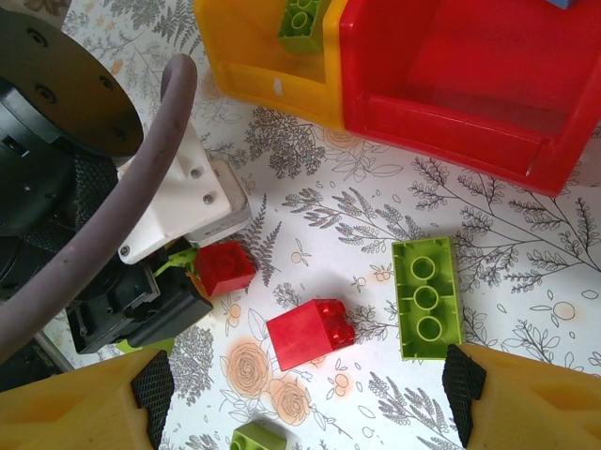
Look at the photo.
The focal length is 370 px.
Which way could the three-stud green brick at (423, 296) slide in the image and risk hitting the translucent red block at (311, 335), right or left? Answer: left
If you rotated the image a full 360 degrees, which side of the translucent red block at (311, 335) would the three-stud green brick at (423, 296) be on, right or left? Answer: right
